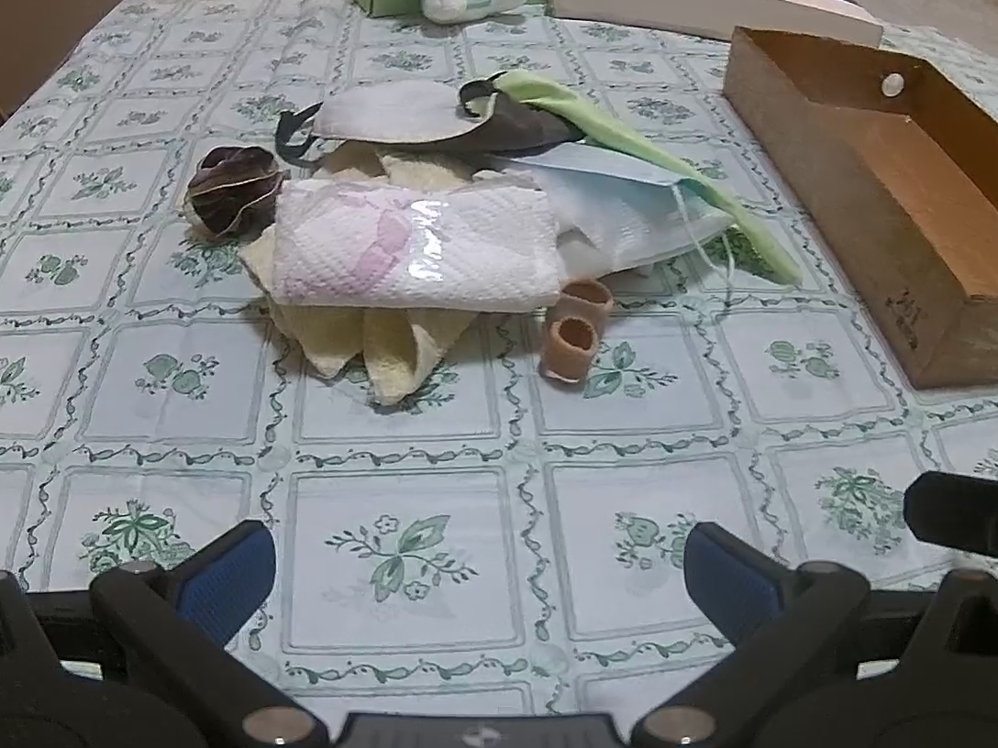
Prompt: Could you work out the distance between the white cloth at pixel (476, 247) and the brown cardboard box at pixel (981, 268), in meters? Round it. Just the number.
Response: 0.37

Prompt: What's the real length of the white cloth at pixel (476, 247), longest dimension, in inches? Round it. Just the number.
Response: 5

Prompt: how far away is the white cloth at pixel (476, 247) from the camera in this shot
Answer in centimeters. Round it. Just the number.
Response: 28

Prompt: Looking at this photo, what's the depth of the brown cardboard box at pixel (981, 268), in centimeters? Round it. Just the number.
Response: 38

